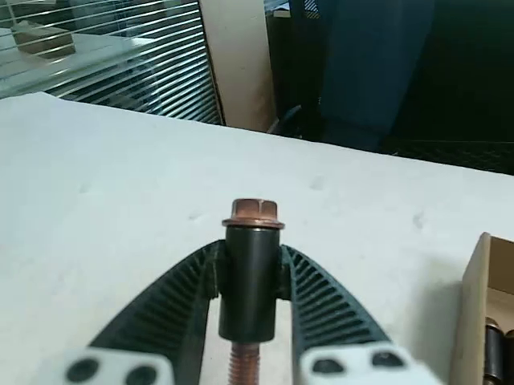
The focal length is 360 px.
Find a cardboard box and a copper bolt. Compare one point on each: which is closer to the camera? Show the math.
Cardboard box: pixel (495, 298), depth ≈ 28.0 cm
Copper bolt: pixel (245, 353), depth ≈ 12.6 cm
Depths: 12.6 < 28.0
Closer to the camera: copper bolt
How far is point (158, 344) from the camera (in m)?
0.084
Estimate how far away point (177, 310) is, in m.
0.096
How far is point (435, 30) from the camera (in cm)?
55.4
